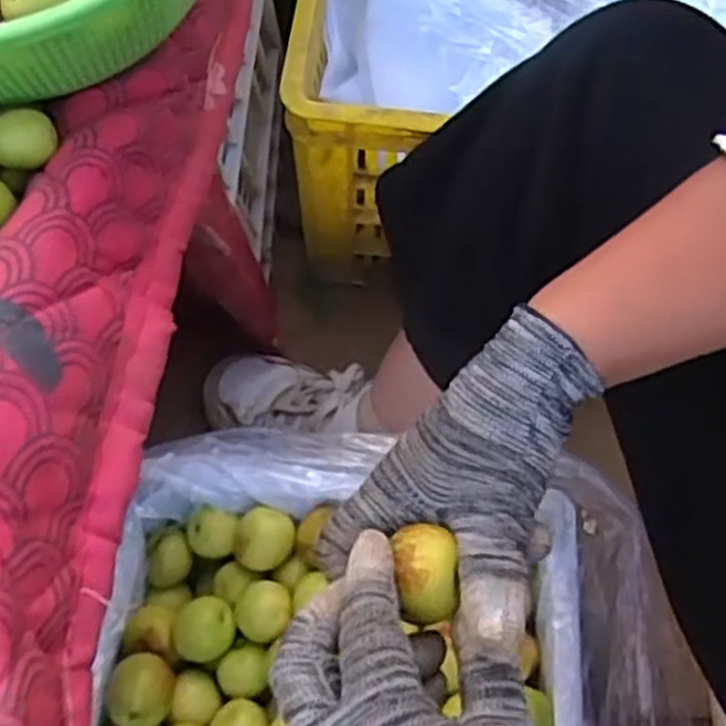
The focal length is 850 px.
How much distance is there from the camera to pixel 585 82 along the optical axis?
0.45m

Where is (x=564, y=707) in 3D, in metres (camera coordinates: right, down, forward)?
(0.114, 0.185, 0.505)

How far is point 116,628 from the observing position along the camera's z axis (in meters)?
0.53

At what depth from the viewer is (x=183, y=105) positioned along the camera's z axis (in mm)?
497

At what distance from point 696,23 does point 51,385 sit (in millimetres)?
392

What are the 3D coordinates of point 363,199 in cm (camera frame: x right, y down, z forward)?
(0.2, -14.8, 74.0)

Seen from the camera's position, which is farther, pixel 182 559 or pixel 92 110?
pixel 182 559

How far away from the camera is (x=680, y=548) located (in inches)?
19.31

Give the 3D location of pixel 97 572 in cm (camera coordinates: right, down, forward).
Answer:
(-11.5, 8.7, 40.7)

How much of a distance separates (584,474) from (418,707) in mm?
289

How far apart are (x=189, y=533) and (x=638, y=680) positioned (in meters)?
0.30

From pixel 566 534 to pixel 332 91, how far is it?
0.43m

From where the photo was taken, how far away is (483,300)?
0.53m

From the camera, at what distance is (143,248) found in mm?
456

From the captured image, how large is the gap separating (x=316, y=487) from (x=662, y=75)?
1.051ft

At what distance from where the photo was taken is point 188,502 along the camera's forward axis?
550mm

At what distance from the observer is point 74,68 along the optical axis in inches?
17.30

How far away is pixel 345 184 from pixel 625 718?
44.6cm

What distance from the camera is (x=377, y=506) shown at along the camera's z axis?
37.1 centimetres
